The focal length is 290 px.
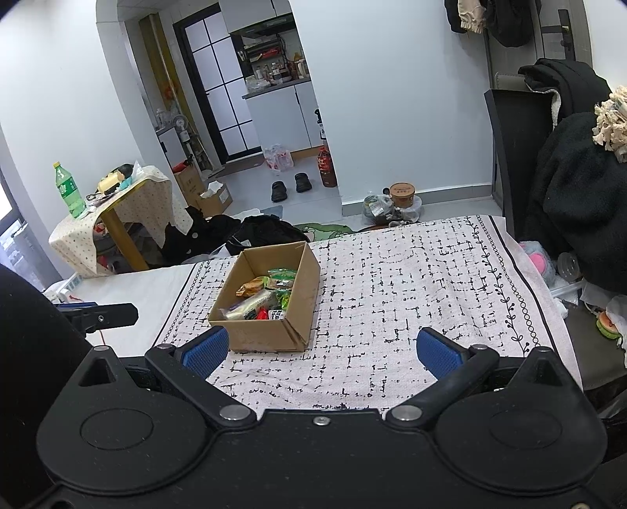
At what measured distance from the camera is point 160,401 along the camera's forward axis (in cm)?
5.4

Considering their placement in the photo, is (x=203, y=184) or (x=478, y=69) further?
(x=203, y=184)

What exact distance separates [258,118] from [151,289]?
7.418 ft

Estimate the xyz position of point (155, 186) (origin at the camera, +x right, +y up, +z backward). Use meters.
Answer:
(-0.749, 0.324, -1.137)

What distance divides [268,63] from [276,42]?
25.2 cm

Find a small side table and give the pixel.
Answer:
(116, 211)

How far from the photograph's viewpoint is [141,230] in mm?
1540

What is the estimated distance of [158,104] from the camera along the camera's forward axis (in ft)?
8.567

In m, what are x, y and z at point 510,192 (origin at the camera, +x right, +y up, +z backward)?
(0.366, 0.127, -0.476)

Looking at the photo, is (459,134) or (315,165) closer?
(459,134)

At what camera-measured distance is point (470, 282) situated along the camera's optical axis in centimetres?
50.2

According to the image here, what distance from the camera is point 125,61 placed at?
127.8 cm

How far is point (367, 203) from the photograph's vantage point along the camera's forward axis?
59.56 inches

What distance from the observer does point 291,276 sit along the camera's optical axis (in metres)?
0.561

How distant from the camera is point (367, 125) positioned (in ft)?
4.585

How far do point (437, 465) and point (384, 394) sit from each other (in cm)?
38.4

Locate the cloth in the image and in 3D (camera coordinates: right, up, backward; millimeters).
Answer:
(392, 282), at (137, -48, -563)

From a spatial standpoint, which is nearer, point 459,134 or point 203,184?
point 459,134

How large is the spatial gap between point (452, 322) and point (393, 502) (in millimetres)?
456
